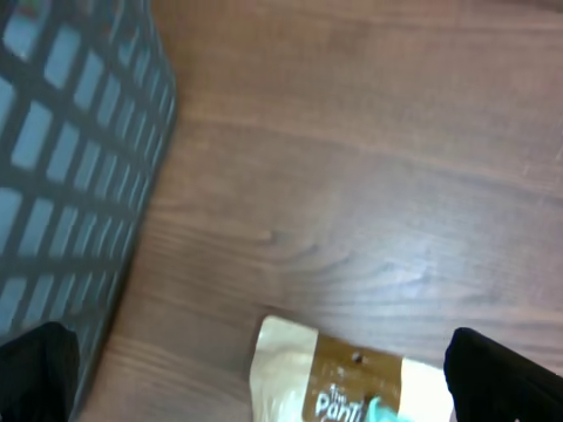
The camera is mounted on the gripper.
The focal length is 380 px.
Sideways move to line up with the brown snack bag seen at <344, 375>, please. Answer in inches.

Right: 2.6 in.

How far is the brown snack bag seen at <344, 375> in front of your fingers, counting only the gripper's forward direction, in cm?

13.0 cm.

